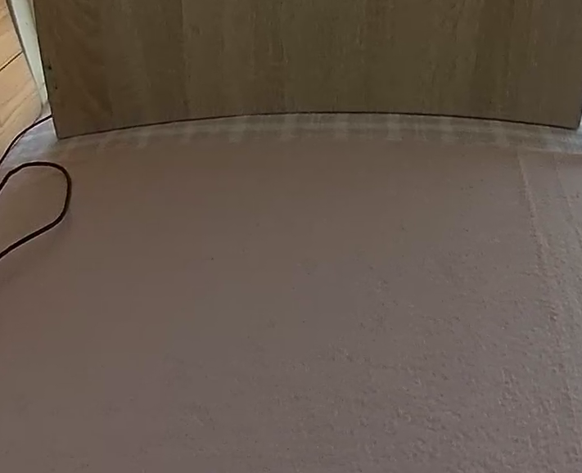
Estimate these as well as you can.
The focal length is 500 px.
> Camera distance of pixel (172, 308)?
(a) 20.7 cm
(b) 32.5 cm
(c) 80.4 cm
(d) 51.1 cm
b
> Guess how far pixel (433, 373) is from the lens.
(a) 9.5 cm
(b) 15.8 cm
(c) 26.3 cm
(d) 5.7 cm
c
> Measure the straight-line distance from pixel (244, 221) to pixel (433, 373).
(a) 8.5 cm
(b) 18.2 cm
b
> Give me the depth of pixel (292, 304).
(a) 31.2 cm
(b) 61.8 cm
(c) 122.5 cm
a
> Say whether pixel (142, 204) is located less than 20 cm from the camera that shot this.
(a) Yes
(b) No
b
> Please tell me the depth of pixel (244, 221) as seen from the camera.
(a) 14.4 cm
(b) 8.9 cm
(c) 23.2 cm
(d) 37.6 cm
d
